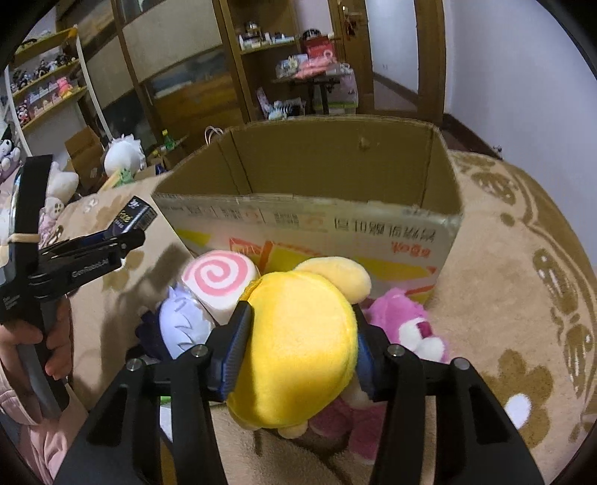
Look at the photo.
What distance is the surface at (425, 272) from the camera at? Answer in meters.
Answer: 0.133 meters
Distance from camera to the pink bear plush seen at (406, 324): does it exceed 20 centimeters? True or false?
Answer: false
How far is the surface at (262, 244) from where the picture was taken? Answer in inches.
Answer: 6.7 inches
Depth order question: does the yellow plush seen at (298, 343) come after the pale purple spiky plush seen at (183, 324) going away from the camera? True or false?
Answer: false
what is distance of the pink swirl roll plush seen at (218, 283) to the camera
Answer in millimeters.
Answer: 166 millimeters
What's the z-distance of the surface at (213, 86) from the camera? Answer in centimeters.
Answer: 108.5 centimeters
